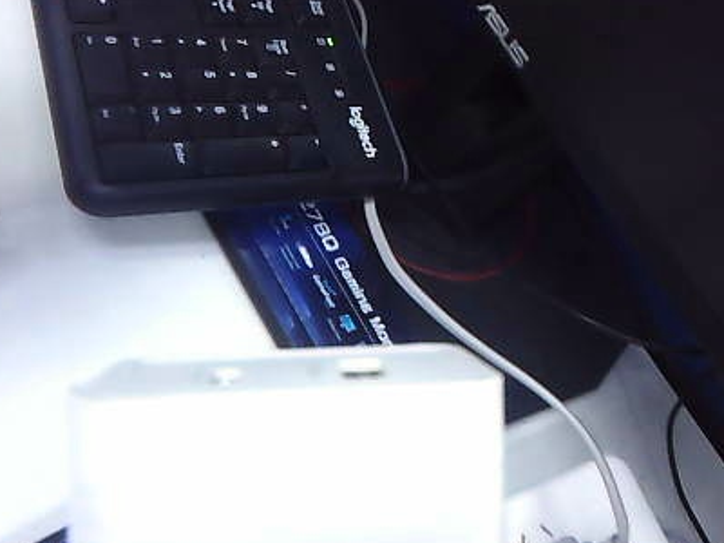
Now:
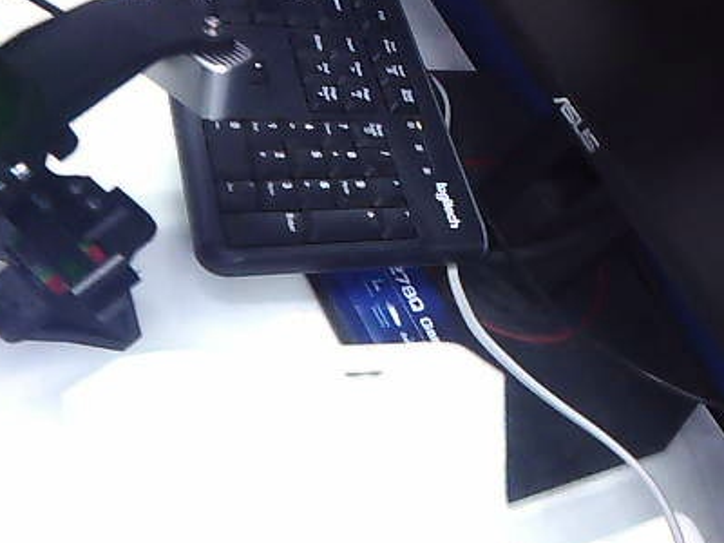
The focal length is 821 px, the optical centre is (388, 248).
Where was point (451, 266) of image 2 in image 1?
[368, 201]
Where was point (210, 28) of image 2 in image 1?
moved
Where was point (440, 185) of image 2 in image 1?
[354, 109]
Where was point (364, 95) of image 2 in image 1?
[266, 6]
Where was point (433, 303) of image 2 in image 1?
[349, 241]
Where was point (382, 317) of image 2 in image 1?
[292, 258]
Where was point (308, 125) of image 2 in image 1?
[200, 41]
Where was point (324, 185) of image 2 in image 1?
[220, 110]
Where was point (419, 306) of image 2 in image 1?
[333, 245]
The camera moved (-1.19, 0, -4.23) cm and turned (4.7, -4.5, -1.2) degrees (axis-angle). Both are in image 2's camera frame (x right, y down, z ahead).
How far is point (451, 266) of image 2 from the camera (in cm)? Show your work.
Match in image 1: (368, 201)
Lens distortion: small
Without the rotation = (368, 201) rotated by (-4.7, 4.5, 1.2) degrees = (433, 269)
Parallax in x = 433 - 451 = -18 px
Pixels from centre = 433 - 388 = 45 px
Depth = (focal length * move right - pixels from centre * move ahead) / parallax = (821 * (-1.19) - 45 * (-4.23)) / (-18) = (-976.99 - (-190.35)) / (-18) = -786.64 / (-18) = 43.7 cm
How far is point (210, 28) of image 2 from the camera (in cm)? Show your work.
Match in image 1: it moved, so can't triangulate
Estimated depth ≈ 29.7 cm
